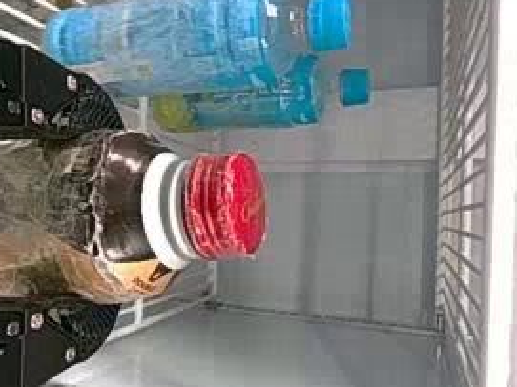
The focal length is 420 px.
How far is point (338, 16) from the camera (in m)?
0.233
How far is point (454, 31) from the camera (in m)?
0.429
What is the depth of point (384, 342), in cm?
40.9
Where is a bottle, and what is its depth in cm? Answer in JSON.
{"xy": [79, 218], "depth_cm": 12.2}
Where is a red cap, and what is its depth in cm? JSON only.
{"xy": [226, 191], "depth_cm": 11.5}
